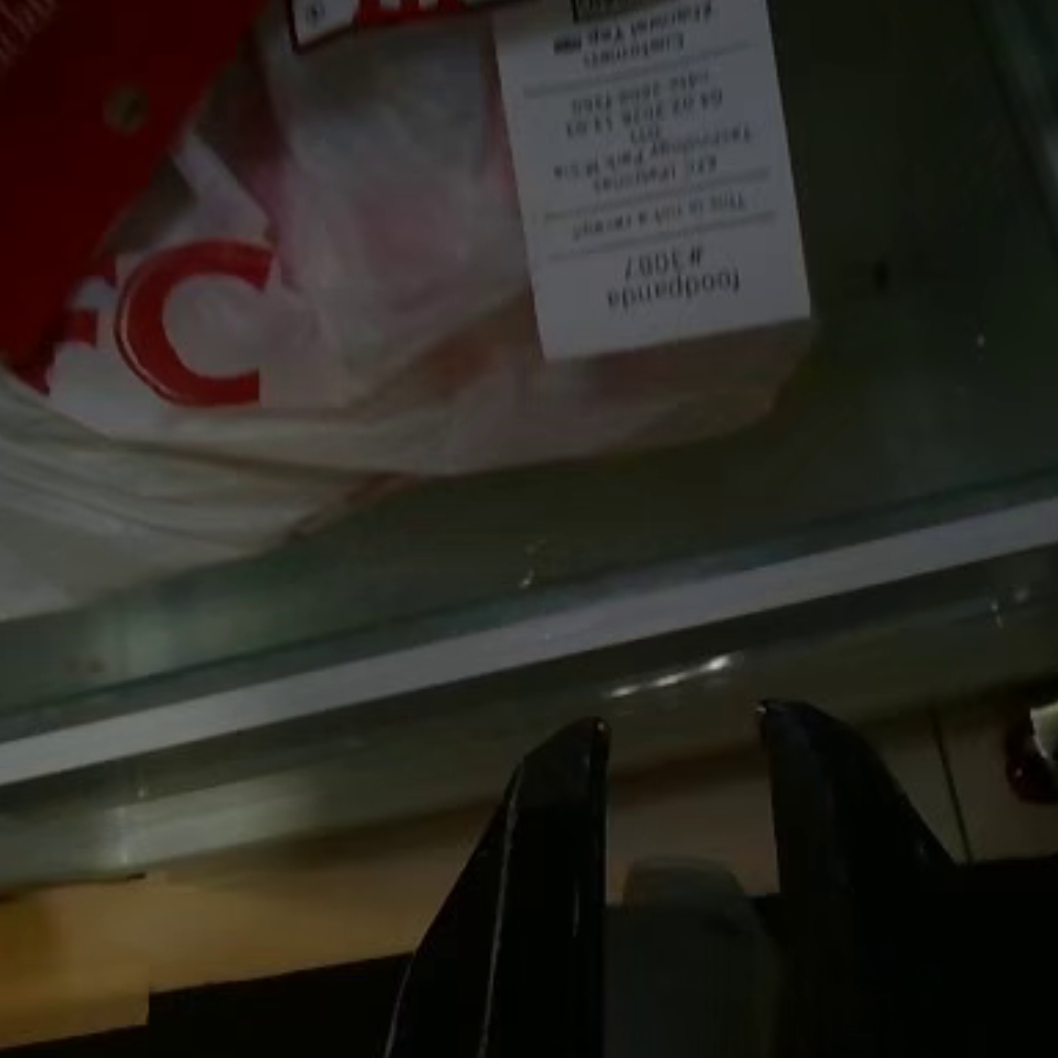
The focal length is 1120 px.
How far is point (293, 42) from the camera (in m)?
0.168
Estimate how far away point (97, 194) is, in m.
0.161
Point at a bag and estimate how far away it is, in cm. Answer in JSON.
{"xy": [298, 334], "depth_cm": 16.7}
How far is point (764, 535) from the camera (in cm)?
22.2
